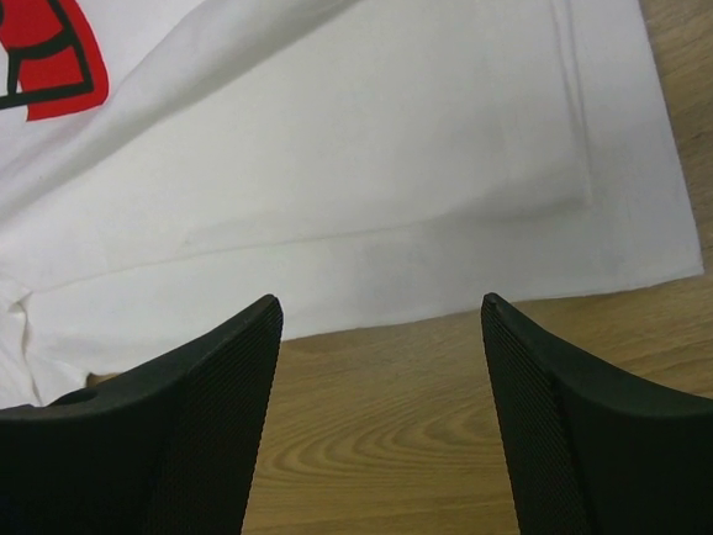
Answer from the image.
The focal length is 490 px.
the hem seen at <432, 250> distance from lens (inches):
8.3
the hem seen at <432, 250> L/R:
right
